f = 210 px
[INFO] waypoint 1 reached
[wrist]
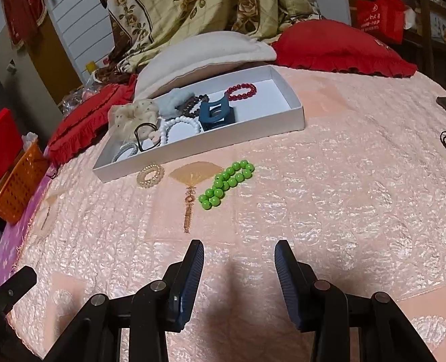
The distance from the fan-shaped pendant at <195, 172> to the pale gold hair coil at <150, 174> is 0.074 metres.
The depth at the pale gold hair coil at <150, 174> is 0.285 metres.
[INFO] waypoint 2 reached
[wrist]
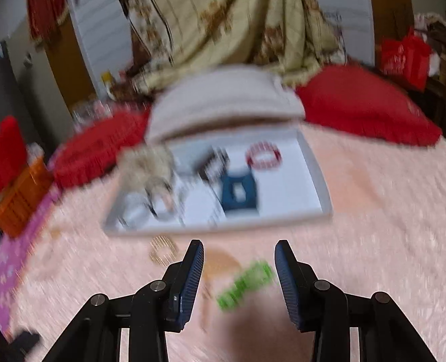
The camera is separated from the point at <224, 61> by 0.755 metres.
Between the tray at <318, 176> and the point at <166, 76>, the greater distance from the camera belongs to the point at <166, 76>.
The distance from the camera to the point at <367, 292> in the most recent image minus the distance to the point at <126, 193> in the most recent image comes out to -0.212 metres.
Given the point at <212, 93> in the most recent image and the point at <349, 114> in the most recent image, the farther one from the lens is the point at <212, 93> in the most recent image.
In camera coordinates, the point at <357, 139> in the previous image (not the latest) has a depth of 0.213 metres.
